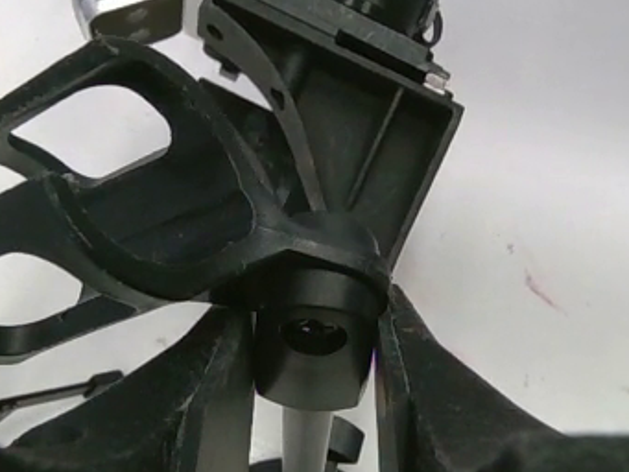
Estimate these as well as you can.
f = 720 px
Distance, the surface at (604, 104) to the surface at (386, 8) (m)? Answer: Looks like 0.353 metres.
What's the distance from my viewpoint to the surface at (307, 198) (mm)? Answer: Maybe 261 millimetres.
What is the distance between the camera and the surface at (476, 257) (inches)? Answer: About 18.8 inches.
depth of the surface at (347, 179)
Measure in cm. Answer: It's about 26.2 centimetres away.
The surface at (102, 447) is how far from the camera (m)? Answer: I'd say 0.071 metres.
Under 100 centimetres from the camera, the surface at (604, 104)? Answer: yes
